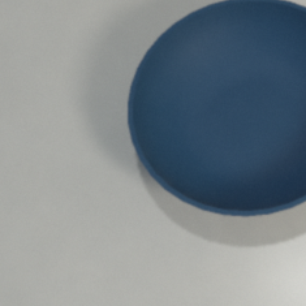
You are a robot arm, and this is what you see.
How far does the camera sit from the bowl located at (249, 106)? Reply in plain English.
From the lens, the bowl located at (249, 106) is about 40.6 centimeters away.

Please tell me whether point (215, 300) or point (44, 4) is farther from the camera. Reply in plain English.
Between point (44, 4) and point (215, 300), the one that lies farther from the camera is point (44, 4).

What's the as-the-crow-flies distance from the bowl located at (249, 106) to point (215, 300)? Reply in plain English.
A straight line from the bowl located at (249, 106) to point (215, 300) would be 11.3 centimeters long.

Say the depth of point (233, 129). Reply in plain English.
The z-distance from the camera to point (233, 129) is 40.3 centimeters.

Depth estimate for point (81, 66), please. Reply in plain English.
From the lens, point (81, 66) is about 44.6 centimeters away.

